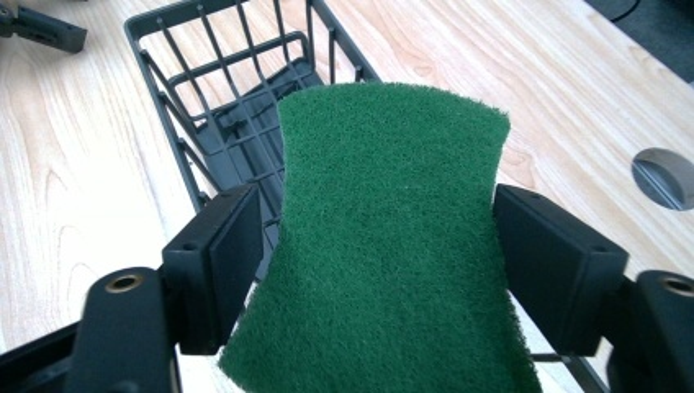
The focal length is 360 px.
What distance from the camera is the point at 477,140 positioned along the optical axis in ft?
0.29

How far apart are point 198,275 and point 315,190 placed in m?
0.03

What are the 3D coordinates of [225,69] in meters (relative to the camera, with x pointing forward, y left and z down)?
(0.214, 0.073, -0.076)

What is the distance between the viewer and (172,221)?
0.771 ft

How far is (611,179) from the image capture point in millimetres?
254

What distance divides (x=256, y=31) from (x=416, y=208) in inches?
11.09

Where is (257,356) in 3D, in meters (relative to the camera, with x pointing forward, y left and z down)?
(0.075, 0.019, 0.034)

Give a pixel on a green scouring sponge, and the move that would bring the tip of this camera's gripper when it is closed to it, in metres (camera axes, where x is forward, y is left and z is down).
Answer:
(393, 246), offset (-0.033, -0.002, 0.005)

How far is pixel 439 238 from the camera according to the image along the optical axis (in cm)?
8.1

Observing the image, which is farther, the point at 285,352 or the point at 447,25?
the point at 447,25

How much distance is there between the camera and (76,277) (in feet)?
0.72

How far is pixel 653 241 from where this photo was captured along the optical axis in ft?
0.77

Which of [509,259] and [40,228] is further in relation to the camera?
[40,228]

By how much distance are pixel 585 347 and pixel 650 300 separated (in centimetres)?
1.8

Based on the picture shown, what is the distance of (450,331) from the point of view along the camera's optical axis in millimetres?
76

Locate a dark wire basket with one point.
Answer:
(221, 66)

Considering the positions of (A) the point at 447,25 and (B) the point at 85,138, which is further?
(A) the point at 447,25

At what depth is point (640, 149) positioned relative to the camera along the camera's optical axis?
10.41 inches

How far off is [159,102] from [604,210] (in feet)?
0.92
